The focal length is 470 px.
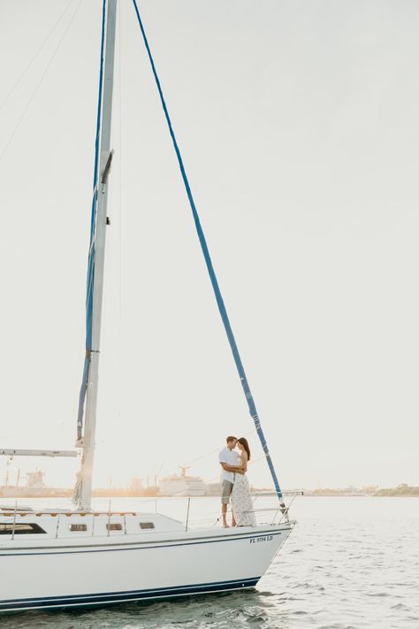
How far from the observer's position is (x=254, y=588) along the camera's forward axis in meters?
10.5

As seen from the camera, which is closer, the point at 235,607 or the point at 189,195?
the point at 235,607

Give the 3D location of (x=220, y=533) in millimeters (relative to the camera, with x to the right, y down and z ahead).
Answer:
(209, 4121, 8805)

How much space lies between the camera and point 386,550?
19.8 meters

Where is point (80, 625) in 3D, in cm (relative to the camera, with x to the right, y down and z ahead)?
(-209, 506, 758)

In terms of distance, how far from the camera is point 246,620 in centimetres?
819

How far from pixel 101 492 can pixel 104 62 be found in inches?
384

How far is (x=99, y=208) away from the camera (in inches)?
409

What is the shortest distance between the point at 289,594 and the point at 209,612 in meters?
3.22

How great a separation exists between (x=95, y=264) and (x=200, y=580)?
262 inches

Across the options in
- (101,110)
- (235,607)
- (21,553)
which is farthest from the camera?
(101,110)

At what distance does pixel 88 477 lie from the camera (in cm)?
922

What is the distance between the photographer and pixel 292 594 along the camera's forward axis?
1085 centimetres

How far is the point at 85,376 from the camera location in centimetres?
990

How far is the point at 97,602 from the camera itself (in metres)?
8.04

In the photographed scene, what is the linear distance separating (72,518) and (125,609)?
1.89m

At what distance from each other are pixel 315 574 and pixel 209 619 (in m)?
6.73

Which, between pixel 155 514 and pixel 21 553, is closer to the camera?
pixel 21 553

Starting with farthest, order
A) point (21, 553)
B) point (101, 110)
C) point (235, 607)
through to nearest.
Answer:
point (101, 110), point (235, 607), point (21, 553)

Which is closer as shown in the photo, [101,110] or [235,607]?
[235,607]

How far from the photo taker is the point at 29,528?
8.27 meters

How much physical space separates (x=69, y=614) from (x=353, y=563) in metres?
11.3

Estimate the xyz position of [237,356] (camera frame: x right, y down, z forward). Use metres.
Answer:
(0.62, 0.92, 10.30)
